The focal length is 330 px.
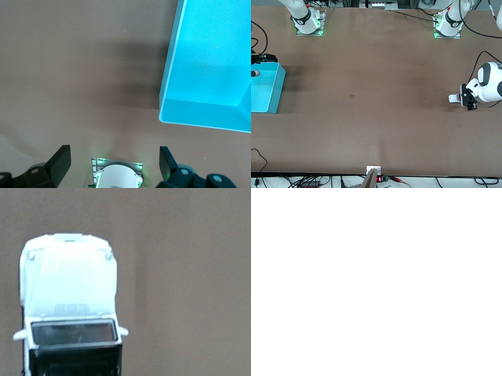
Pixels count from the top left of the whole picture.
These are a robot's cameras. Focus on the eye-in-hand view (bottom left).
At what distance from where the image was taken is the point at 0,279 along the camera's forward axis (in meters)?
0.18

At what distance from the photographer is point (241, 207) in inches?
8.63

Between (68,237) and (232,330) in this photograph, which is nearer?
(68,237)

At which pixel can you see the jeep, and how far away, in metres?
[68,350], 0.143 metres

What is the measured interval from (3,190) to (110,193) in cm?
6.1

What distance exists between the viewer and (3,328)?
0.18 meters

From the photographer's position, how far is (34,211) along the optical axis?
0.18m

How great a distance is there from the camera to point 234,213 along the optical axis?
218mm

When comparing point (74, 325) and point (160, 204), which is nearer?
point (74, 325)

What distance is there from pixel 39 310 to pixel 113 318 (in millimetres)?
37

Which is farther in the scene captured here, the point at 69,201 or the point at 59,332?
the point at 69,201

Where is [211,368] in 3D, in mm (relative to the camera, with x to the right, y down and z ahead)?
(57, 58, 229)

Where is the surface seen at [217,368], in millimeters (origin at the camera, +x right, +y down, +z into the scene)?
(61, 58, 230)

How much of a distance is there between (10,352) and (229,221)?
160 millimetres

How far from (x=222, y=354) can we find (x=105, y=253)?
11.8cm

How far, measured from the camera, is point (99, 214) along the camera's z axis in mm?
191

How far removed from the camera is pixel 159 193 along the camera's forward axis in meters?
0.20

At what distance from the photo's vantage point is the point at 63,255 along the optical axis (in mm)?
157
